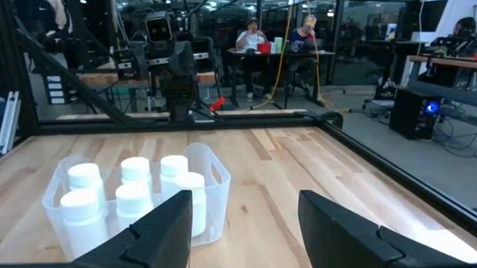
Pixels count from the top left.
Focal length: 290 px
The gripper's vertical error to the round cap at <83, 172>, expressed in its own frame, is 61 mm down.
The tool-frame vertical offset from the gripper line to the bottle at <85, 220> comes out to 101 mm down.
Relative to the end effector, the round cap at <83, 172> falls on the left.
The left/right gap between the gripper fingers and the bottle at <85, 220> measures 145 mm left.
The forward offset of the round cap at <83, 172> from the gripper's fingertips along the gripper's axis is 173 mm.
